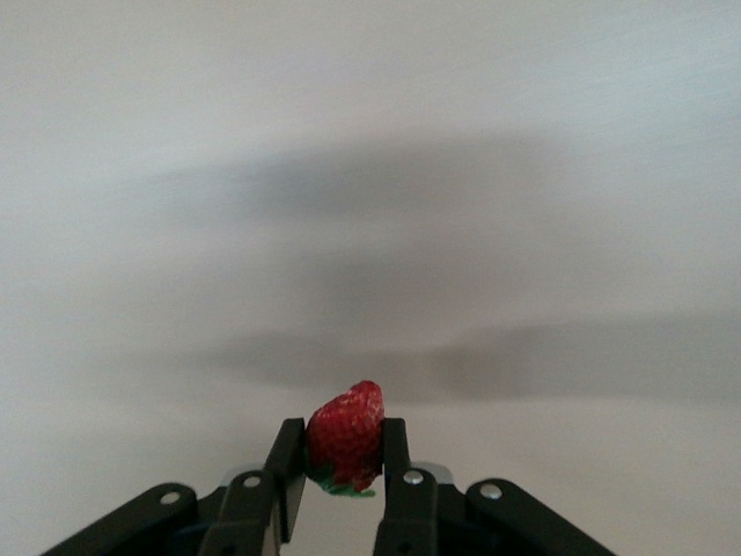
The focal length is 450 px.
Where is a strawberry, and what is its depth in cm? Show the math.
Position in the image: (343, 429)
Edge pixels: (345, 393), (345, 495)
Span in pixels = 495 − 393 = 102 px
Physical span ≈ 3.2 cm
Depth = focal length × physical span ÷ span in pixels = 450 × 3.2 ÷ 102 = 14.1 cm
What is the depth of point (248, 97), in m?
0.20
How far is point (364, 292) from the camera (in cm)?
21.5
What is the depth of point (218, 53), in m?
0.20
